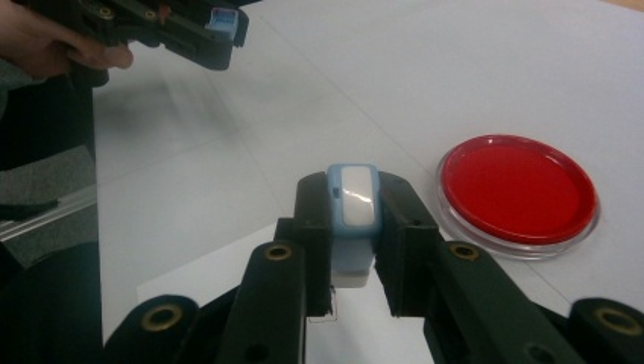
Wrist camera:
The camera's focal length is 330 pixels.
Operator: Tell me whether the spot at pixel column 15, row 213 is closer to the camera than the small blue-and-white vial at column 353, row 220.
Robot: no
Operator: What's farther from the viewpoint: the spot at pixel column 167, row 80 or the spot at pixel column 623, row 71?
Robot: spot at pixel column 167, row 80
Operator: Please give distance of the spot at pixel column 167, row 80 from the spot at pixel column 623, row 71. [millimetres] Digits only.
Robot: 390
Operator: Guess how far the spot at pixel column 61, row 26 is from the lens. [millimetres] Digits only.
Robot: 196
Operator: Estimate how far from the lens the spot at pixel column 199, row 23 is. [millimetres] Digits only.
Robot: 226
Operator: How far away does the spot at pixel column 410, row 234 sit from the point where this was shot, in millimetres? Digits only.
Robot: 73
